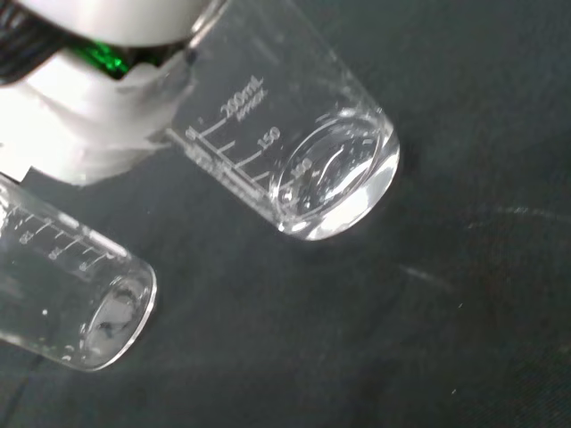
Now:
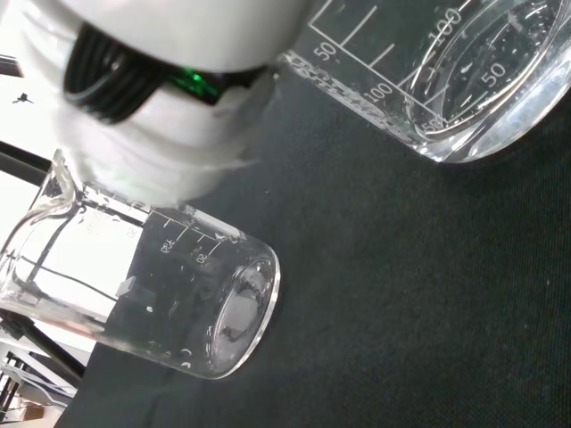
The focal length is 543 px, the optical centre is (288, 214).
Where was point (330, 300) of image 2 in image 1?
[198, 318]
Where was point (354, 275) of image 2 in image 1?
[219, 302]
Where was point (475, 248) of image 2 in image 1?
[303, 300]
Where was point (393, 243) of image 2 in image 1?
[250, 284]
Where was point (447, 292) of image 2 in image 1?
[282, 327]
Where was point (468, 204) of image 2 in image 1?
[304, 268]
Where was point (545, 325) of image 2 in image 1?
[334, 358]
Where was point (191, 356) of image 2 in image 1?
[73, 351]
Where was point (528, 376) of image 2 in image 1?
[320, 388]
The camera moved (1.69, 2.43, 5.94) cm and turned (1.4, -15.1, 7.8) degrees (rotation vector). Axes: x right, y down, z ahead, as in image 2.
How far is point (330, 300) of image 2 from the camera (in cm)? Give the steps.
Same point in image 1: (198, 318)
Lens distortion: small
With the camera's turn undone = (198, 318) rotated by (-1.4, 15.1, -7.8) degrees = (357, 333)
Shift in y = 333 - 300 = 33 px
Pixels from centre = 333 - 214 = 119 px
Depth = (focal length · move down - pixels from centre · move ahead) / shift = (543 · 2.43 - 119 · 5.94) / 33 = (1319.49 - 706.86) / 33 = 612.63 / 33 = 18.6 cm
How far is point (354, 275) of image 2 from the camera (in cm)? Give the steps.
Same point in image 1: (219, 302)
Lens distortion: small
With the camera's turn undone = (219, 302) rotated by (-1.4, 15.1, -7.8) degrees = (376, 315)
Shift in y = 315 - 275 = 40 px
Pixels from centre = 315 - 214 = 101 px
Depth = (focal length · move down - pixels from centre · move ahead) / shift = (543 · 2.43 - 101 · 5.94) / 40 = (1319.49 - 599.94) / 40 = 719.55 / 40 = 18.0 cm
